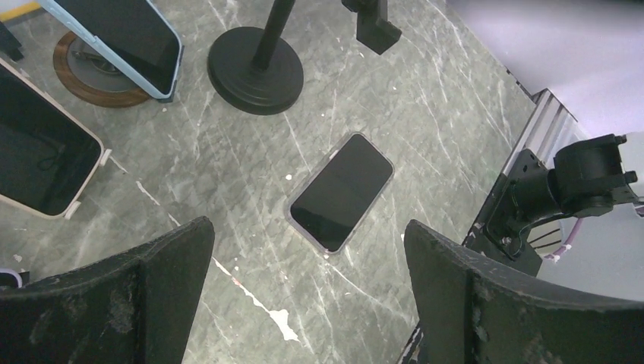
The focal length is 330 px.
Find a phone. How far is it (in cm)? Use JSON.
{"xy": [334, 201], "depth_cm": 36.5}
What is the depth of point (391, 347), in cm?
35.3
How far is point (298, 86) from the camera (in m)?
0.398
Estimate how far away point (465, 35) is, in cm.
59.3
